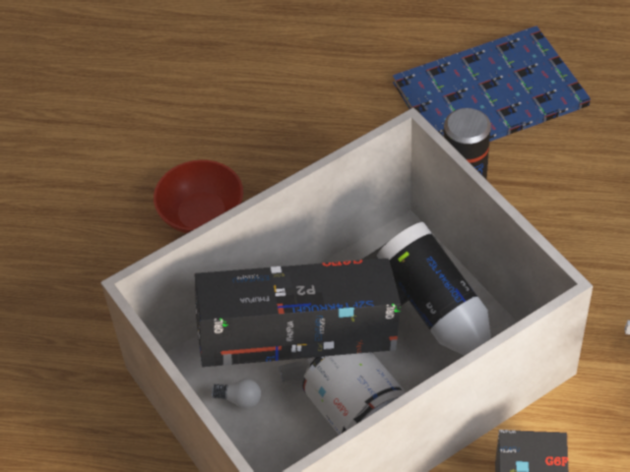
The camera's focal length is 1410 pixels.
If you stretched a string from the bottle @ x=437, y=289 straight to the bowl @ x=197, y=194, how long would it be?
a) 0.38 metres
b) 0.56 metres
a
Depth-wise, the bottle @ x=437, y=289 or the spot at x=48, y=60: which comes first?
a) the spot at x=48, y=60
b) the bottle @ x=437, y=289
b
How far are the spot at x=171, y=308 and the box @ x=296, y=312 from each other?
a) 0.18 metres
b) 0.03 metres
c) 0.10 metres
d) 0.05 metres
a
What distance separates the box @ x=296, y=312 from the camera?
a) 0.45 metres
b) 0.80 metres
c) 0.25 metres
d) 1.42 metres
d
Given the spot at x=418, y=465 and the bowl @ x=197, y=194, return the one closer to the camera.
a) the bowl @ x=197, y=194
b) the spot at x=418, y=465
b
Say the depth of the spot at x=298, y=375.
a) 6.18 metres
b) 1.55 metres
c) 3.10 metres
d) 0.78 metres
b
